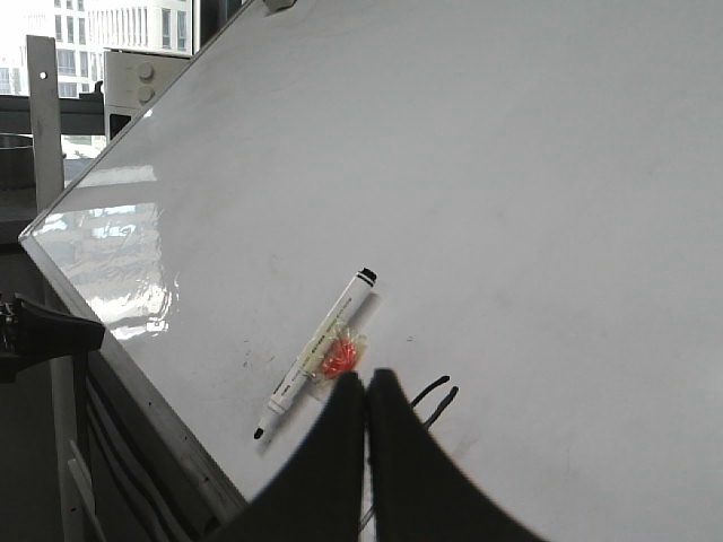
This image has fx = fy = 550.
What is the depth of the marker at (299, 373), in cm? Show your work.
True size ≈ 14.4 cm
Edge pixels: (255, 439), (370, 271)
Size in the image = √((370 - 255)² + (439 - 271)²) = 204 px
Depth = focal length × true size / size in the image = 550 × 14.4 / 204 = 38.8 cm
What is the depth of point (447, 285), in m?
0.380
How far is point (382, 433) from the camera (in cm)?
8.5
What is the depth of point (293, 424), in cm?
38.0
